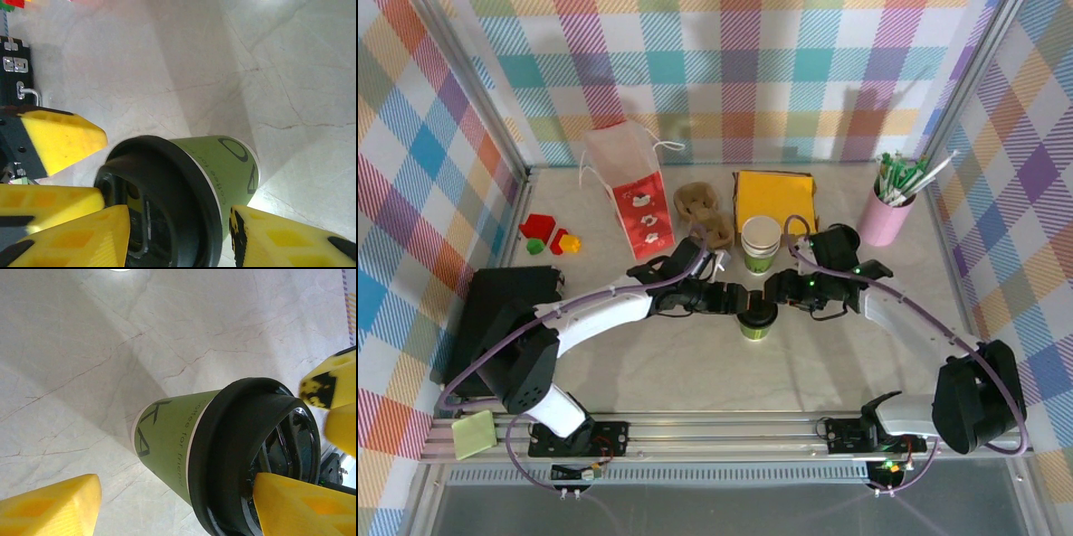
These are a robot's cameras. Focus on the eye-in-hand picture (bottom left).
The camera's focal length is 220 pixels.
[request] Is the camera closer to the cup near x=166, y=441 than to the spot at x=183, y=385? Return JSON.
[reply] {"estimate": true}
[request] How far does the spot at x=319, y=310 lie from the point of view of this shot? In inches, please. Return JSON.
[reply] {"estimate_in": 15.0}
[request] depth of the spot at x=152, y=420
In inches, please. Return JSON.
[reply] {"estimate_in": 6.1}
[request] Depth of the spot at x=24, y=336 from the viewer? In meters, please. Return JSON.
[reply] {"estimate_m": 0.145}
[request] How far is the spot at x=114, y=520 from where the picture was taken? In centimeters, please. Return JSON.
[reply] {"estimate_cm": 18.3}
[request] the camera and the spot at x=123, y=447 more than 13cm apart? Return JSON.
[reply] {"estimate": true}
